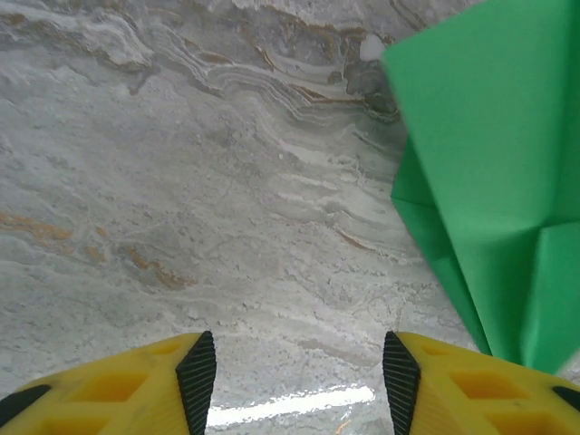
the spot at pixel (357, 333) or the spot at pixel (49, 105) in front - the spot at pixel (49, 105)
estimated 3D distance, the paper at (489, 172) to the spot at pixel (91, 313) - 182 mm
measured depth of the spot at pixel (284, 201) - 178 mm
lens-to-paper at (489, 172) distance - 160 mm
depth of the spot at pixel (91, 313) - 145 mm
